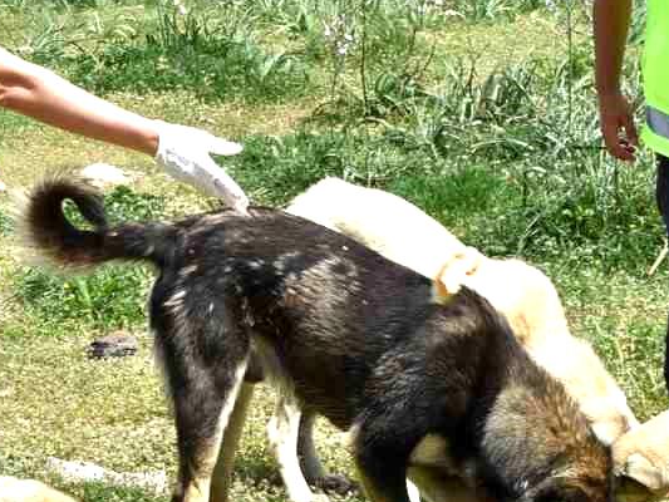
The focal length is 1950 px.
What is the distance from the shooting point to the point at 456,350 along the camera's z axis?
6303mm

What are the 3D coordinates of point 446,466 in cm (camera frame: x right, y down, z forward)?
(36, 70, 637)

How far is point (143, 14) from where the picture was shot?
683 inches

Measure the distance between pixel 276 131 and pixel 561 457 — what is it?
26.4 ft

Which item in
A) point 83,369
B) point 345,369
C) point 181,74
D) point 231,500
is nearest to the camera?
point 345,369

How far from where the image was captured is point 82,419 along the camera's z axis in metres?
8.39

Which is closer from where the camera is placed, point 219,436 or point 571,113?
point 219,436

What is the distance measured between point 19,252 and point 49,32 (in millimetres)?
9194

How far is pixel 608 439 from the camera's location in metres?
7.10

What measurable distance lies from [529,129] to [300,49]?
3857 millimetres

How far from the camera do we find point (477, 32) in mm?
16678

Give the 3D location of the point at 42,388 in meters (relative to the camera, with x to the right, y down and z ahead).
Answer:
(-1.34, 0.63, 8.85)

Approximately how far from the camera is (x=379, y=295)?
6.43m

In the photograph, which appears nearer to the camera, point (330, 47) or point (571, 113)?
point (571, 113)

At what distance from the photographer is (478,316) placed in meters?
6.40

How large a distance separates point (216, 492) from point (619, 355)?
2.47 metres

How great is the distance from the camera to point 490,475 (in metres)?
6.20

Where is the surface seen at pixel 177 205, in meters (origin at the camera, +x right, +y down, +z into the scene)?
(-0.97, -0.28, 12.05)

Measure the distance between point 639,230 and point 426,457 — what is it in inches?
166

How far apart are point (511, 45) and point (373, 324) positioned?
9.96 metres

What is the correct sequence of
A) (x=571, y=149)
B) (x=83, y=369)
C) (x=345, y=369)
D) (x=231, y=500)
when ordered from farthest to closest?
1. (x=571, y=149)
2. (x=83, y=369)
3. (x=231, y=500)
4. (x=345, y=369)

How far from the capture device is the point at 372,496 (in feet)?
20.8
